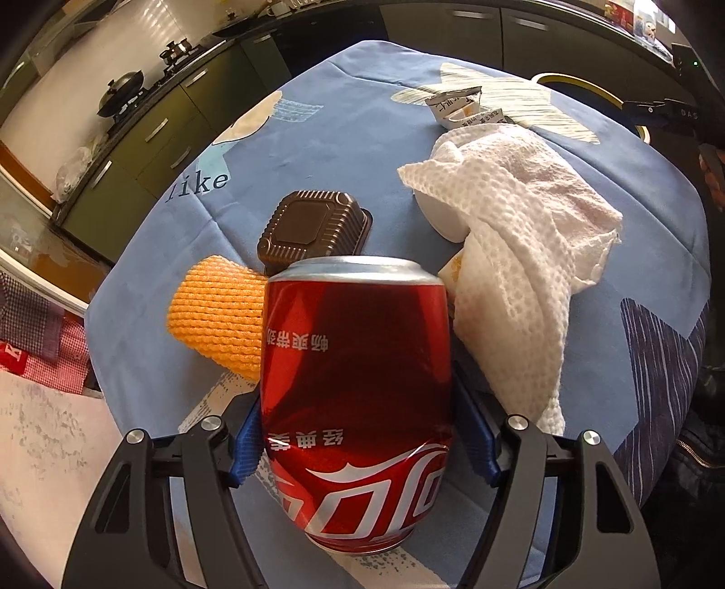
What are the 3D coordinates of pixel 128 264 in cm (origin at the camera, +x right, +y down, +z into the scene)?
(-28.1, -4.2, 25.0)

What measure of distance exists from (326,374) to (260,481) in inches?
4.86

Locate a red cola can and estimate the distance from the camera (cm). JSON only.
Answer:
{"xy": [354, 363], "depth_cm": 7.8}

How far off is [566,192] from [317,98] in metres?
0.31

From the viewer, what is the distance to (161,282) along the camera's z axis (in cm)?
22.8

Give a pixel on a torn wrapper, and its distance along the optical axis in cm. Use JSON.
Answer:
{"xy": [462, 109], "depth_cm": 18.5}

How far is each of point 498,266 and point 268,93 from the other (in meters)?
1.72

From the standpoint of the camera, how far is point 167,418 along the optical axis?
0.17 metres

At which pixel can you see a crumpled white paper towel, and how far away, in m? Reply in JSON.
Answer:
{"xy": [512, 236], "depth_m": 0.073}

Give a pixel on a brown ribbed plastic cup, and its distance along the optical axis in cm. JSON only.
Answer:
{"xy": [313, 231], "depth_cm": 16.4}

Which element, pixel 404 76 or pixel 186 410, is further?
pixel 404 76

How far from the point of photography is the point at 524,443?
0.198 ft

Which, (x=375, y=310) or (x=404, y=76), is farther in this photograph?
(x=404, y=76)

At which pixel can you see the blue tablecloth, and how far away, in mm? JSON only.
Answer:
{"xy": [345, 136], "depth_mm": 240}

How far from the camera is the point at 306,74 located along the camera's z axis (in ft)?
0.99

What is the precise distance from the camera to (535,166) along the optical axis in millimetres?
127

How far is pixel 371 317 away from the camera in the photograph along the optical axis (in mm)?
79

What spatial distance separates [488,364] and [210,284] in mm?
159

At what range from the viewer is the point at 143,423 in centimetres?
17.7

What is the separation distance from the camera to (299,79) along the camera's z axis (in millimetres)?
300

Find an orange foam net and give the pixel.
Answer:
(218, 317)

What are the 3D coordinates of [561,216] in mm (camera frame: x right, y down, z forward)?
(105, -43, 113)
